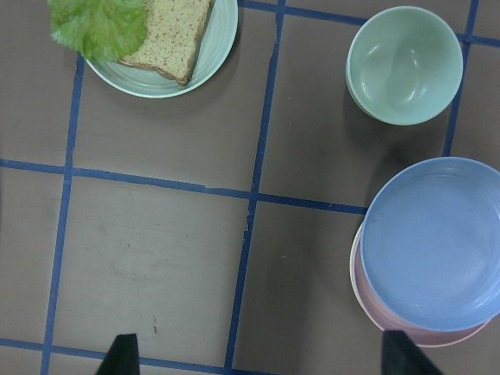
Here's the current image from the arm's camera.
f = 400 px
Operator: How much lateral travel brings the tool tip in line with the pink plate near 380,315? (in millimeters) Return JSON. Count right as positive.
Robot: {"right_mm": 189}
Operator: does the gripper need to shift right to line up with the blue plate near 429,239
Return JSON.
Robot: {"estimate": true}
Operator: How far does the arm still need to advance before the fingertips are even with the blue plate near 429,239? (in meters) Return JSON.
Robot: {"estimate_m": 0.36}
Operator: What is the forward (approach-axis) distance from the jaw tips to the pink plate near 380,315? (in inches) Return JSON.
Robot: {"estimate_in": 14}
